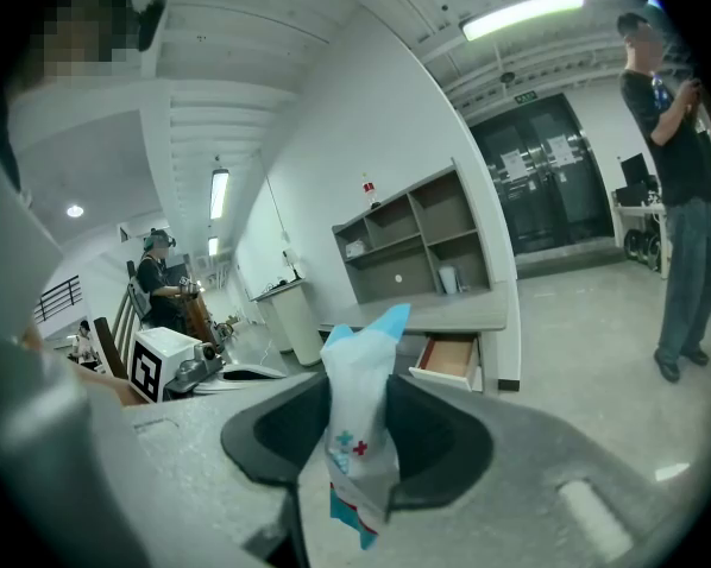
> Going by depth from the camera, is point (255, 145) the nearer one relative to point (257, 196)? Answer yes or no.
Yes.
> Compute the norm of the vector from point (333, 366) to point (383, 428). Answer in inches. Roughly is fine.
Roughly 2 inches in a straight line.
> How far from the camera would you say point (403, 204) is (inches)? Roughly is fine.
Approximately 38 inches.
> Which sits closer to the camera, point (288, 159) or point (383, 428), in this frame?
Point (383, 428) is nearer the lens.
> How far is point (333, 366) from where the picture was taken (inches)? Roughly is fine.
3 inches or so.
> Find the depth of point (345, 145). Answer in inches. Roughly is fine.
Depth: 42 inches.
> Tell me how far it is between point (255, 145) and point (257, 196). Answer in inches. Roughly is fine.
Somewhere around 28 inches.
> What's the 3D distance point (403, 204) to point (288, 159) (inches)? Roughly is fine.
About 55 inches apart.
